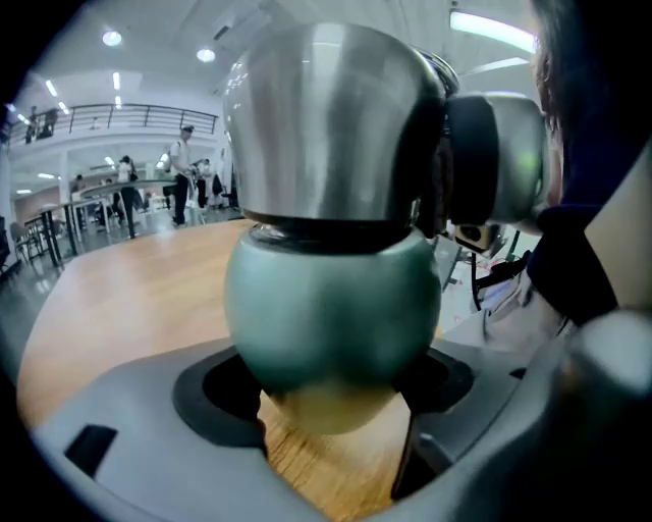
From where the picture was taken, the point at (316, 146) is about 3.5 cm away.
